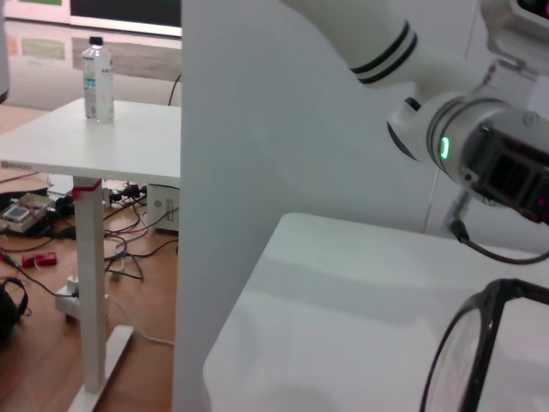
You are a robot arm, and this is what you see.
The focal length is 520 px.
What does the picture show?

A pale robot arm with a green light reaches over a white surface beside a grey partition, with another table and a tangle of cables on the floor to the left.

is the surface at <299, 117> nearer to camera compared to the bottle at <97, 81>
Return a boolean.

True

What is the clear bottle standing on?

The clear bottle is standing on a white table.

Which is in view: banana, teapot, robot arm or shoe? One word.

Arm

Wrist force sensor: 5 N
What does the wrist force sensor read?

5 N

